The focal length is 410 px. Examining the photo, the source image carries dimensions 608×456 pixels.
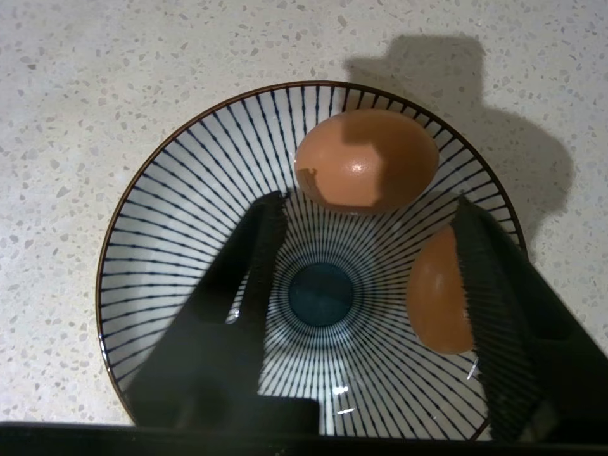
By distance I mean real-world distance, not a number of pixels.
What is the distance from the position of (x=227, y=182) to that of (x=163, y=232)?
1.50 inches

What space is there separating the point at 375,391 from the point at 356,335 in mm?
28

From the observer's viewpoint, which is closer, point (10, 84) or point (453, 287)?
point (453, 287)

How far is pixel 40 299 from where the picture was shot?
19.9 cm

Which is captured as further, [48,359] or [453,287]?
[48,359]

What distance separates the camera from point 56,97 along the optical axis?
19.8cm

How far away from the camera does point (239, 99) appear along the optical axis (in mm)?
166

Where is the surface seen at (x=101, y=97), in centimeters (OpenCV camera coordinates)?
(-9.5, -6.2, 19.8)

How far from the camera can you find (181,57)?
0.651 feet

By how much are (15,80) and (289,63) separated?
0.417 ft

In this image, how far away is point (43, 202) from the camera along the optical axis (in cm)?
19.9

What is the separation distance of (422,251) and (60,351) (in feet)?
0.57

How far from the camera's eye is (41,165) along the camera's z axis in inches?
7.81

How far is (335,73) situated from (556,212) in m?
0.13

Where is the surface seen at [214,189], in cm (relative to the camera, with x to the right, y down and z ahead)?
(-4.2, -1.8, 19.8)

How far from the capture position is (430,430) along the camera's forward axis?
0.19 metres

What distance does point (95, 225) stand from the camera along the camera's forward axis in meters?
0.20

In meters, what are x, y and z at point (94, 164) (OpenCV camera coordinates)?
(-0.098, -0.030, 0.199)

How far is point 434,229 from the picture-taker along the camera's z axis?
0.20 meters

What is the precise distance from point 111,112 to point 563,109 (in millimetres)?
224
